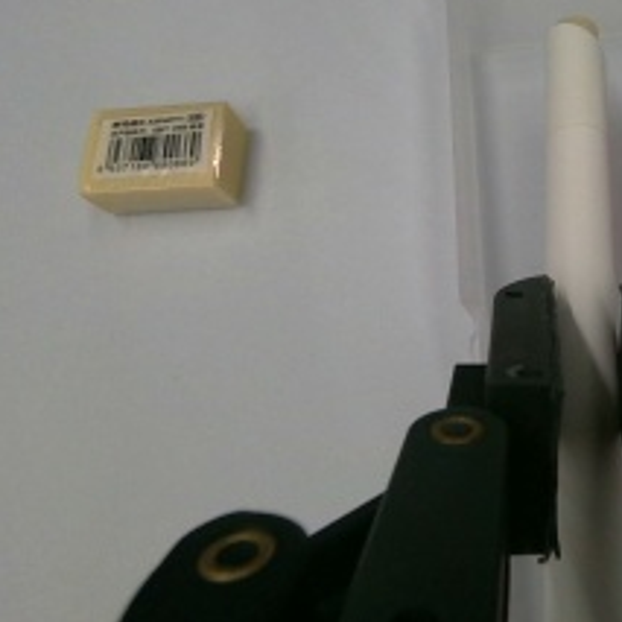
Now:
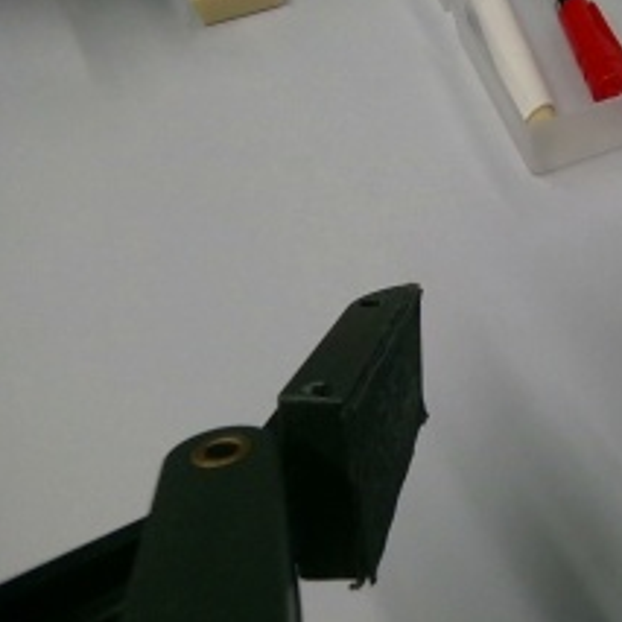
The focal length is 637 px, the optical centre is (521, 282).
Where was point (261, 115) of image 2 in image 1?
[145, 483]
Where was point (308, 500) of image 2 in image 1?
on the gripper
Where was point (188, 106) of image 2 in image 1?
[49, 410]
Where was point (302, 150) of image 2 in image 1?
hidden
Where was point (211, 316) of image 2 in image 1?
out of view
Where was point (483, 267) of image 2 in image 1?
out of view
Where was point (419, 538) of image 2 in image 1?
out of view
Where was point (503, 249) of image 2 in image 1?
out of view
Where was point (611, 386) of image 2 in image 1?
out of view
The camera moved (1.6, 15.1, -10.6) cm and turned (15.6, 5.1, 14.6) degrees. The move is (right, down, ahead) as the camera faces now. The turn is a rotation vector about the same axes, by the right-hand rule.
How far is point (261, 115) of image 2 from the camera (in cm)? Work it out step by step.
In image 1: (145, 483)
Lens distortion: small
Corrected for the turn = (145, 483) rotated by (-15.6, -5.1, -14.6) degrees = (96, 842)
Shift in y = 842 - 115 = 727 px
Pixels from centre = 842 - 282 = 560 px
Depth = (focal length × move down - pixels from centre × move ahead) / shift = (637 × 15.1 - 560 × (-10.6)) / 727 = (9618.7 - (-5936)) / 727 = 15554.7 / 727 = 21.4 cm
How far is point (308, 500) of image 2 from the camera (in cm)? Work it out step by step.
In image 1: it moves with the camera, so can't triangulate
Depth ≈ 6.9 cm
